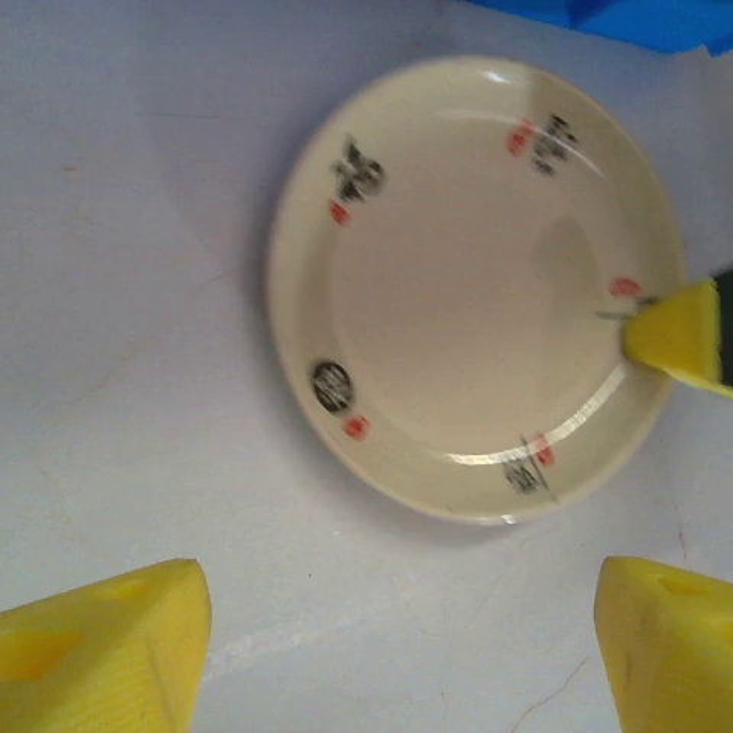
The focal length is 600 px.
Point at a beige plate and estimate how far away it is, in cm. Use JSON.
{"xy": [474, 232], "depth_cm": 22.0}
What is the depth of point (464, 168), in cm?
21.8
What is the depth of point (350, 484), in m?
0.195
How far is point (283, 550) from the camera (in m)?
0.183
